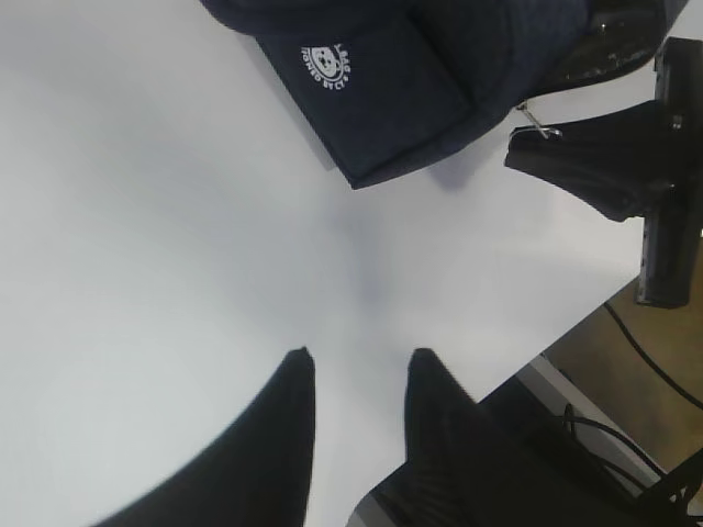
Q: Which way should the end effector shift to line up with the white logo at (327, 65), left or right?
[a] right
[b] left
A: [b] left
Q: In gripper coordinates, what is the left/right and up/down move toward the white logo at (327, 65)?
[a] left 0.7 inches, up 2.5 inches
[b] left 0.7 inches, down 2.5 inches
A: [a] left 0.7 inches, up 2.5 inches
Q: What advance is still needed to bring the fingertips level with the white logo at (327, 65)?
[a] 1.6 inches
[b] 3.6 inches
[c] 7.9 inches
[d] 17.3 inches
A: [c] 7.9 inches
